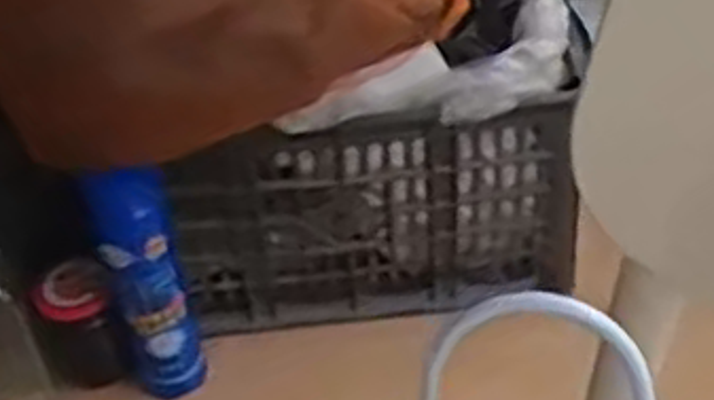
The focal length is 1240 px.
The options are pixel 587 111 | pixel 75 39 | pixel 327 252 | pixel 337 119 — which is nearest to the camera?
pixel 587 111

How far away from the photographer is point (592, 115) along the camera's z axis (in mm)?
441

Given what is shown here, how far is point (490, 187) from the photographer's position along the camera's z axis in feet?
3.461

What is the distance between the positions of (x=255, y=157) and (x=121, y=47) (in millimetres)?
204

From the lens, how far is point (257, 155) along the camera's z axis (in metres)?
0.989

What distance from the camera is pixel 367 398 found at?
3.401ft

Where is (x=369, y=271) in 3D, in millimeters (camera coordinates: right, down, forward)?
(11, 64, 1099)

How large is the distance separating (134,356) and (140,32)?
35.0 centimetres

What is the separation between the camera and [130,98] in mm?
836

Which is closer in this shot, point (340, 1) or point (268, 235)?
point (340, 1)

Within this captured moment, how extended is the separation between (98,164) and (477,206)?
33.5 centimetres

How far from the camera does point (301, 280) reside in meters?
1.097

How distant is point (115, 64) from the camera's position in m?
0.816

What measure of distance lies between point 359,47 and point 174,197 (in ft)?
0.789

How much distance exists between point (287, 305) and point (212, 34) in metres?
0.359

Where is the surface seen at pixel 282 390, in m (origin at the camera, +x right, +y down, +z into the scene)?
(-0.063, 0.163, 1.067)

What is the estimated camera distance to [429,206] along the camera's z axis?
1060 millimetres

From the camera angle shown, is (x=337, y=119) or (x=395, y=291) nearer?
(x=337, y=119)

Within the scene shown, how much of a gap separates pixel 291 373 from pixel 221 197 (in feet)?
0.553

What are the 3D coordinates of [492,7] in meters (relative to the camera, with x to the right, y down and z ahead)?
(0.106, -0.151, 0.963)

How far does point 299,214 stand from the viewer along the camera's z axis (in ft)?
3.429

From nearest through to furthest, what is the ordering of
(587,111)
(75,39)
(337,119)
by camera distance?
(587,111) → (75,39) → (337,119)

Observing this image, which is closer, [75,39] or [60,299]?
[75,39]
